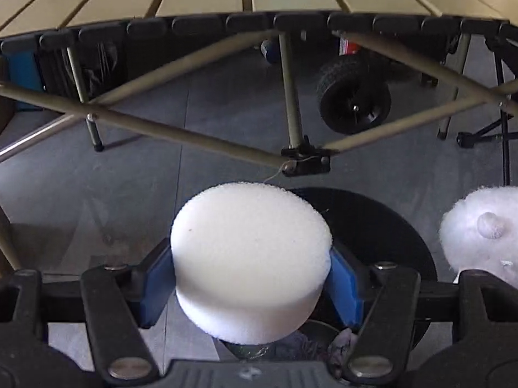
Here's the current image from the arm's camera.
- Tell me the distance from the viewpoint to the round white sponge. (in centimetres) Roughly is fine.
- Depth: 12 centimetres.
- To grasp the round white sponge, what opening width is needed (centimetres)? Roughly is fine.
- 5 centimetres wide.
